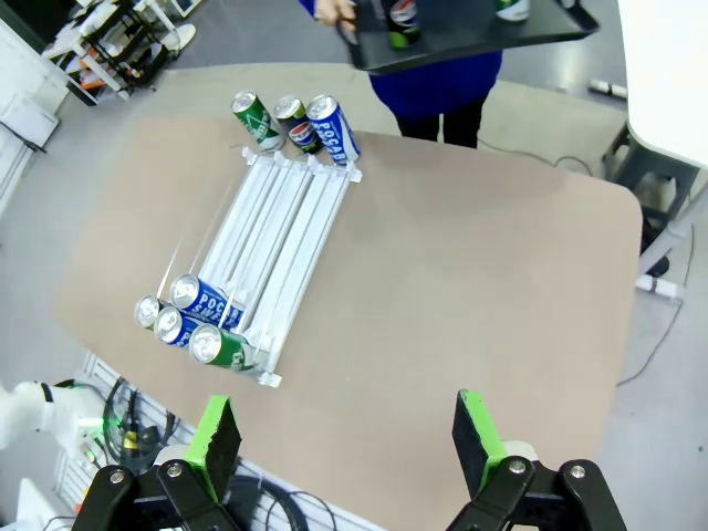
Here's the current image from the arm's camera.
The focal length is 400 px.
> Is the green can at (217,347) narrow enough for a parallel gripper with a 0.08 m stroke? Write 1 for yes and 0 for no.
1
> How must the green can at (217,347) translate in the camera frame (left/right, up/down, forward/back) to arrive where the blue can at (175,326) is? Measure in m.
Left by 0.073 m, up by 0.021 m and forward by 0.029 m.
